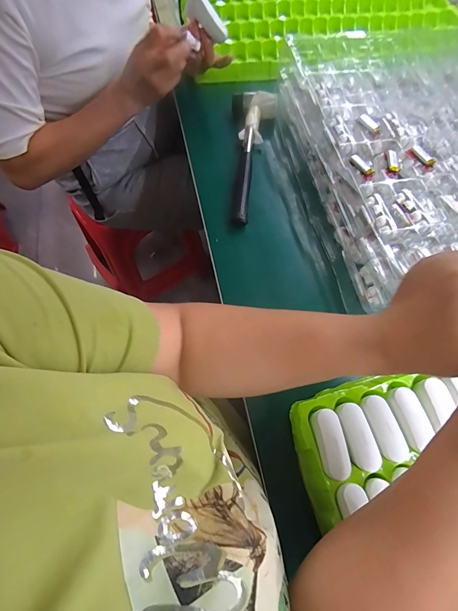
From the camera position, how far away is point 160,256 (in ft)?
4.33

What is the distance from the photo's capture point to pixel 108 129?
1.689 ft

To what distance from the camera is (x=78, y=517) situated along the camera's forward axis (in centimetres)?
16.3

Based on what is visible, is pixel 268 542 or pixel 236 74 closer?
pixel 268 542

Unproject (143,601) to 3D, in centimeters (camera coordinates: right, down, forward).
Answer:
(-4.5, 15.5, 16.7)

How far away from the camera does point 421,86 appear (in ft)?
1.65

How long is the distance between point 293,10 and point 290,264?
0.58 metres

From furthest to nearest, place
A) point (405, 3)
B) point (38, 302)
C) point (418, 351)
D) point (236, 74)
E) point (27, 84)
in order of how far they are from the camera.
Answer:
point (405, 3)
point (236, 74)
point (27, 84)
point (418, 351)
point (38, 302)

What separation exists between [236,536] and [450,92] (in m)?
0.66

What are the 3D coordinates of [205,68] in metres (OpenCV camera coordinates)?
(-0.040, -0.398, 0.535)

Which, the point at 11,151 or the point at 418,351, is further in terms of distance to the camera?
the point at 11,151

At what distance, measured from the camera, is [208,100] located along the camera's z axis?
0.60 meters

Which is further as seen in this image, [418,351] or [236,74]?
[236,74]

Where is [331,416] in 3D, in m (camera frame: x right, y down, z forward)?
(0.104, 0.113, 0.323)

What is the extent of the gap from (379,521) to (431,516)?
35mm

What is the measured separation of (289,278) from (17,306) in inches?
13.46

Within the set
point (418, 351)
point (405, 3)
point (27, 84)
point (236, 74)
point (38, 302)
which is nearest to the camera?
point (38, 302)

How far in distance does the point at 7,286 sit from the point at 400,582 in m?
0.30

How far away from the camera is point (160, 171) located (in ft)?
2.24

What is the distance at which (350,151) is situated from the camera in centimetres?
42.4

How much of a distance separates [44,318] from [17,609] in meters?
0.14

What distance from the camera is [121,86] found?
481 mm

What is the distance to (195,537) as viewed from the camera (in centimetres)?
19.6
